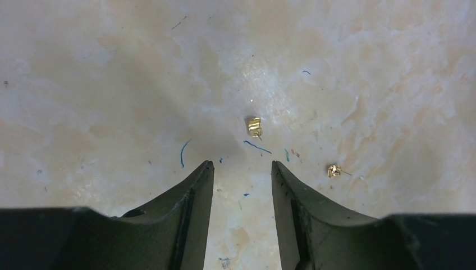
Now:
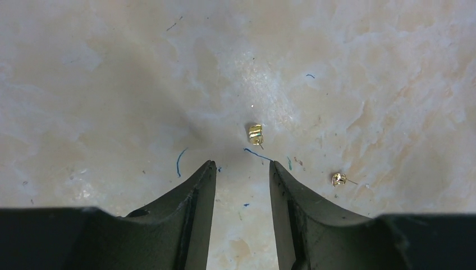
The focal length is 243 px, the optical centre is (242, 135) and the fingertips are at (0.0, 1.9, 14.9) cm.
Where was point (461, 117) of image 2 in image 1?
[451, 113]
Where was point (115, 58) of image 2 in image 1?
[124, 55]
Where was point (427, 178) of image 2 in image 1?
[419, 171]
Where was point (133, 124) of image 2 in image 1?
[140, 117]
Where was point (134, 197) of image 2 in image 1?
[140, 186]
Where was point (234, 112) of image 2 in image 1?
[235, 106]
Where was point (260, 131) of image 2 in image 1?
[259, 124]
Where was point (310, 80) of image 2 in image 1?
[306, 76]
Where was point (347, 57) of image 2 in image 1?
[341, 54]
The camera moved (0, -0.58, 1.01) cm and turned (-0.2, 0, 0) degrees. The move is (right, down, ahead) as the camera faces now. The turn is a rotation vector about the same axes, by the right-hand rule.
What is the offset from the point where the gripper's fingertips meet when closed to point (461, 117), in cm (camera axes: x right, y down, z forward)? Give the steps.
Match in image 1: (451, 113)
Lens distortion: small
Without the rotation = (451, 113) rotated by (0.2, 0, 0) degrees = (451, 112)
Shift in x = 451 − 461 = -10 px
Pixels from centre = 451 − 242 = 209 px
Depth = (focal length × move right − pixels from centre × move ahead) / shift = (243 × 0 − 209 × 1.01) / (-10) = (0 − 211.09) / (-10) = -211.09 / (-10) = 21.1 cm
Right of the camera ≈ 19.3 cm
Down from the camera ≈ -1.5 cm
From the fingertips = (right, down, depth) − fingertips = (19.3, -1.5, 21.1) − (0.0, 1.9, 14.9) = (19.3, -3.4, 6.2) cm
Between the fingers? no
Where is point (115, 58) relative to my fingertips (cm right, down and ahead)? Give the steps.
Match in image 1: (124, 55)
Lens distortion: small
Without the rotation = (124, 55) rotated by (0.2, 0, 0) degrees = (124, 54)
Shift in x = 124 − 115 = 9 px, too small to triangulate
Depth ≈ 13.8 cm
Right of the camera = (x − centre x) × depth / focal length = (115 − 242) × 13.8 / 243 = -7.2 cm
Down from the camera = (y − centre y) × depth / focal length = (58 − 135) × 13.8 / 243 = -4.4 cm
From the fingertips = (right, down, depth) − fingertips = (-7.2, -4.4, 13.8) − (0.0, 1.9, 14.9) = (-7.2, -6.3, -1.1) cm
Between the fingers? no
